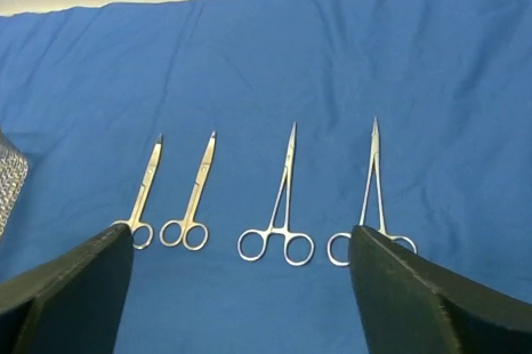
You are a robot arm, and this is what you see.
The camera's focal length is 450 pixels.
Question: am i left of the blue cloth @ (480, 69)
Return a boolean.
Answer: True

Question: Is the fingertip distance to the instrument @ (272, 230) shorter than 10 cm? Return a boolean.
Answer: False

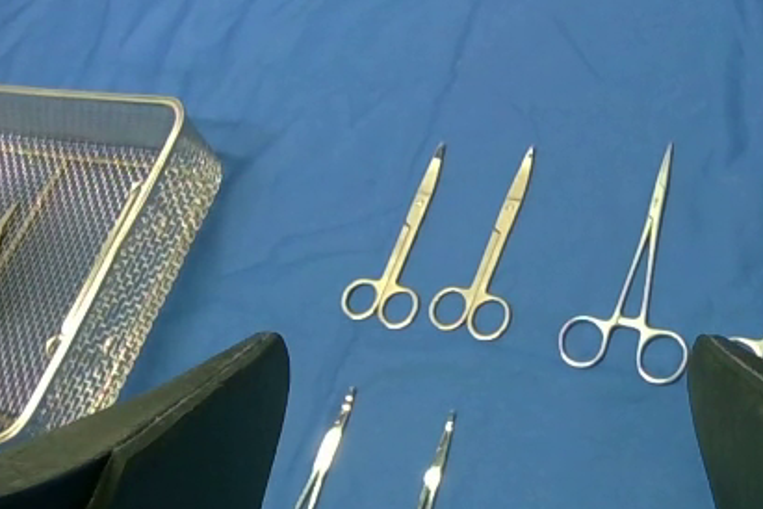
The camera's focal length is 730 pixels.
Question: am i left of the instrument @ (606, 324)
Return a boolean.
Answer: True

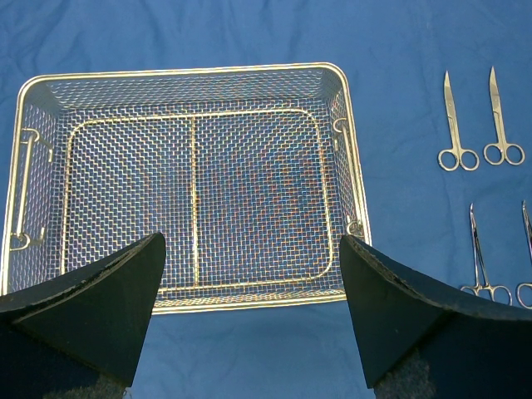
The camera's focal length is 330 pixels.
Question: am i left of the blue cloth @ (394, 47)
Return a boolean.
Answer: True

